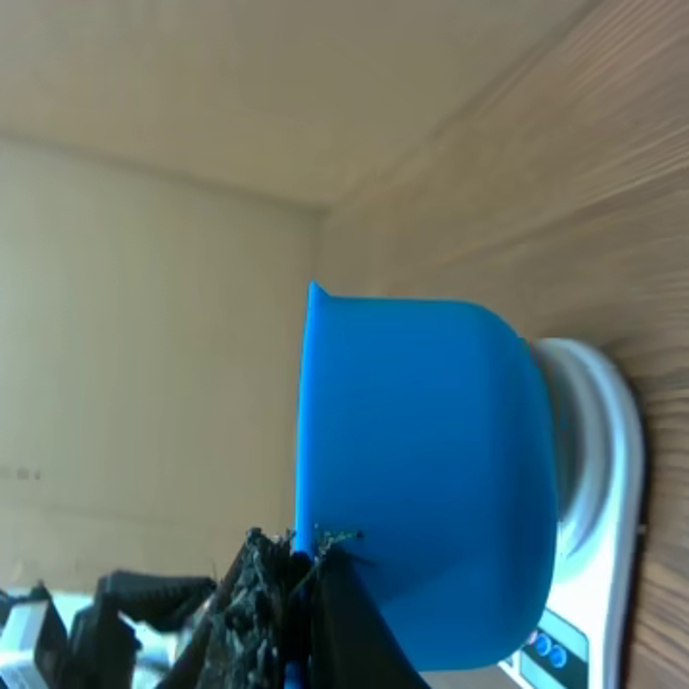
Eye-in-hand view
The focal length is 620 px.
Input: You're looking through the wrist camera. How would you move to aim straight at the scale at pixel [569, 659]?
Output: 14.4 centimetres to the right and 23.3 centimetres down, then it's aligned.
Input: Is the scale at pixel [569, 659] still farther away than 10 centimetres along the line the tool tip is pointing? Reply YES or NO.
Output: YES
